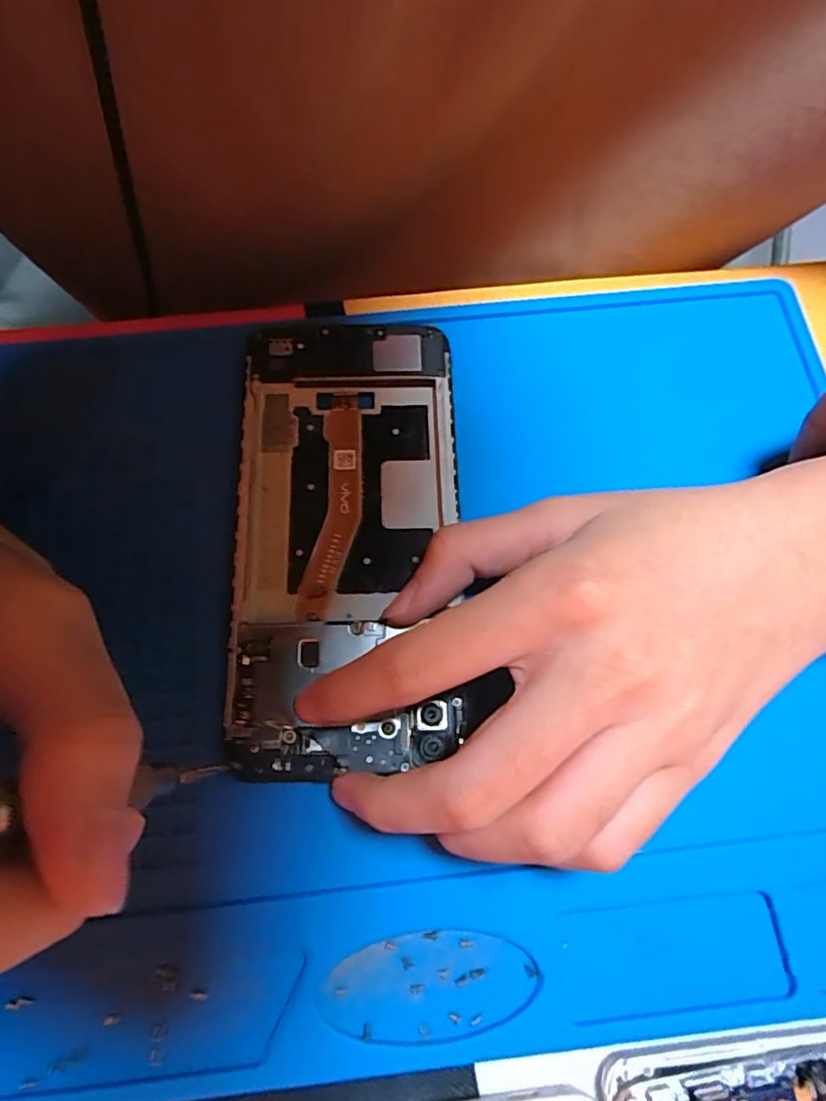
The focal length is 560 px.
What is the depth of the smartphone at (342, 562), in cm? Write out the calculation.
Edge pixels: (331, 322), (331, 779)
Real size across the line of sight ≈ 14.5 cm
Apparent size = 779 - 322 = 457 px
Depth = focal length * real size / apparent size = 560 * 14.5 / 457 = 17.8 cm
